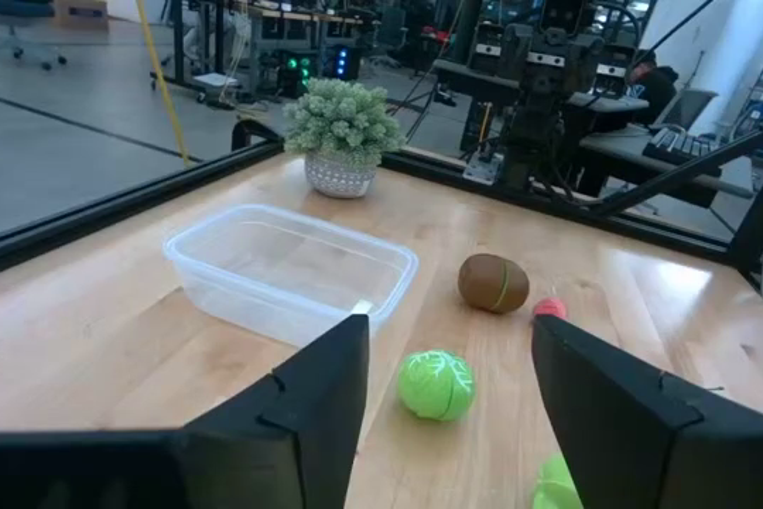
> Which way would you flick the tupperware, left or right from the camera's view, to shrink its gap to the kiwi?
right
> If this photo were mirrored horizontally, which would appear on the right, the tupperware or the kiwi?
the tupperware
